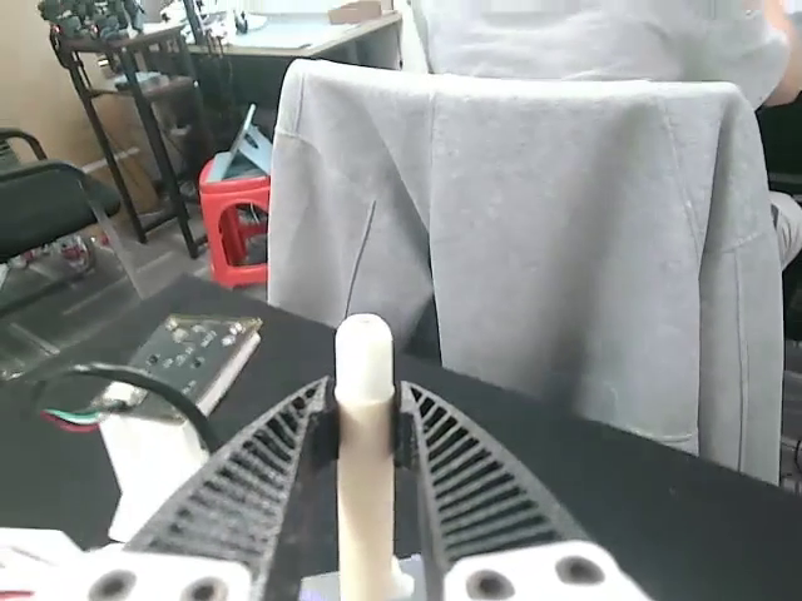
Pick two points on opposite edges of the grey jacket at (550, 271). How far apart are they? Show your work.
Physical span ~ 53.8 cm
Edge pixels: (270, 257), (779, 284)
Apparent span = sqrt((779 - 270)**2 + (284 - 257)**2) = 510 px
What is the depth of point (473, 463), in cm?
9.9
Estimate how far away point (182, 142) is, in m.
1.880
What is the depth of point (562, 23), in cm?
62.7
